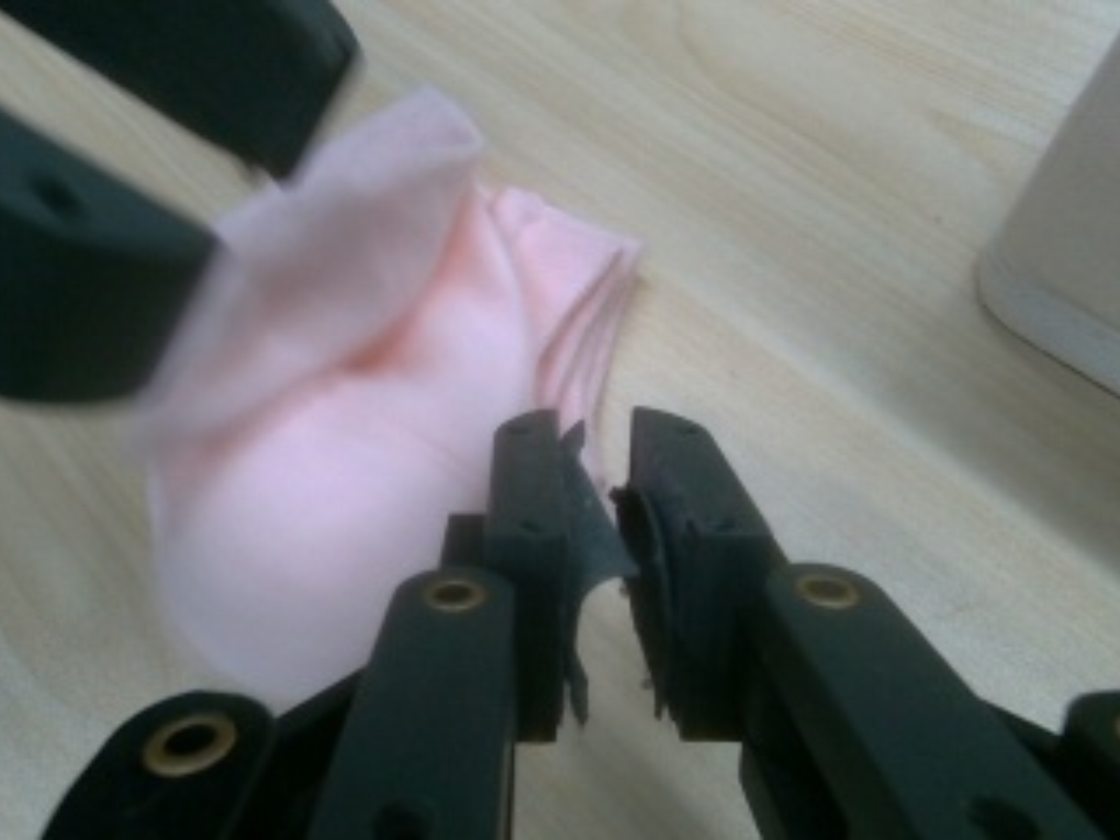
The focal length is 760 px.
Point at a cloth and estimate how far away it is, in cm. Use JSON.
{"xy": [309, 456], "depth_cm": 13.9}
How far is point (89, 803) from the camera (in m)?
0.051
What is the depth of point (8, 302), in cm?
6.4
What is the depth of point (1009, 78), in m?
0.164
